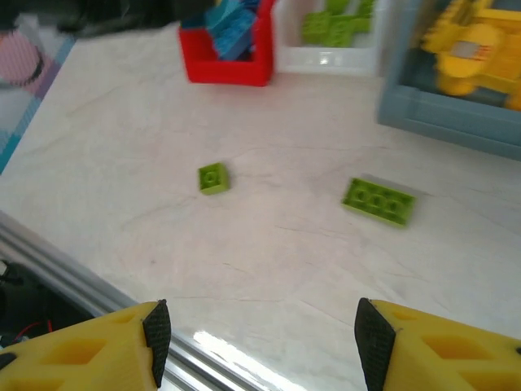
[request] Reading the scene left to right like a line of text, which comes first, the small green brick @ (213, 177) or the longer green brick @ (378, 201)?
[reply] the small green brick
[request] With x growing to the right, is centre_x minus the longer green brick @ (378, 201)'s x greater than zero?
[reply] no
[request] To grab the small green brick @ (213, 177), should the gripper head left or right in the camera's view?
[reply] left
